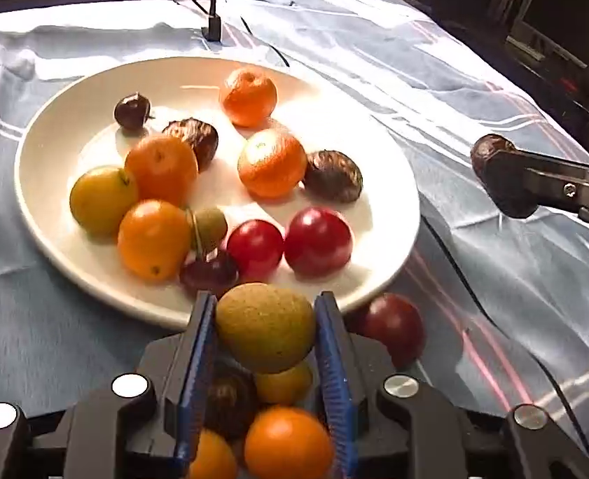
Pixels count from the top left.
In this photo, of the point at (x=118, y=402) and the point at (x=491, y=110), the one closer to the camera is the point at (x=118, y=402).
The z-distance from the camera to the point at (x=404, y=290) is 26.0 centimetres.
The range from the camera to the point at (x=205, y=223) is 22.4 centimetres.
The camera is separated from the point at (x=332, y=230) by 22.5 centimetres.
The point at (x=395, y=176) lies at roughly 29.1 centimetres from the camera.
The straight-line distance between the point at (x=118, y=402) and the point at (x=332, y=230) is 16.6 centimetres.
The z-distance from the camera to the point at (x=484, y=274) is 28.1 centimetres.
